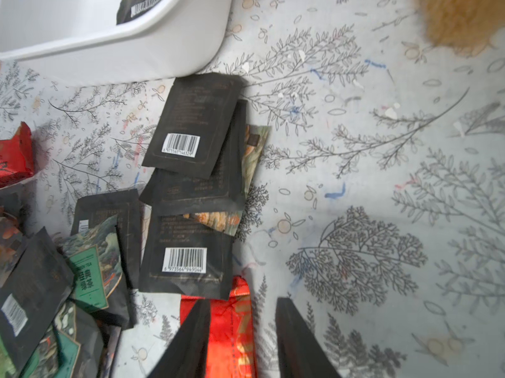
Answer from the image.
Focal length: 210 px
Question: Would the centre of the photo get closer to the red tea bag located at (0, 164) if the red tea bag located at (0, 164) were nudged slightly leftward?
Answer: No

Question: The red tea bag located at (0, 164) would end up on which side, right or left, if the picture were turned through 180°?
Answer: Right

